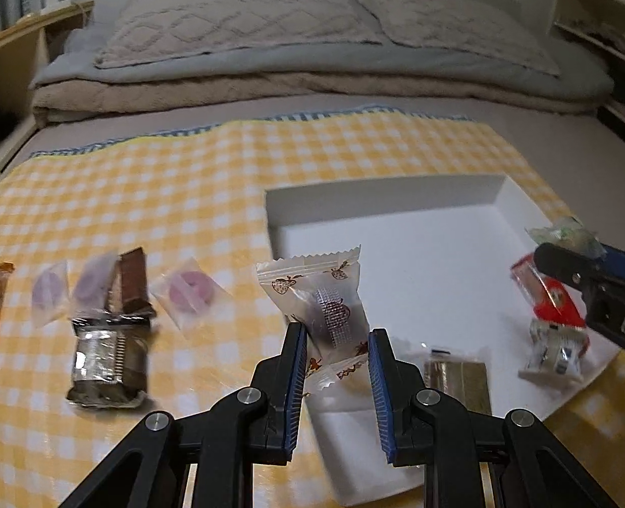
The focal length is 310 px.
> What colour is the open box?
White
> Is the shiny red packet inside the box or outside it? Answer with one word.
Inside
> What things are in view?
Two black gripper jaws holding a wrapped sweet, an open box, several other small wrapped items, a checked cloth, part of another black gripper, and a bed with pillows and folded bedding.
> Give me the depth of the strawberry-print sweet near [323, 303]. Give it in centimetres. Number only.
13.1
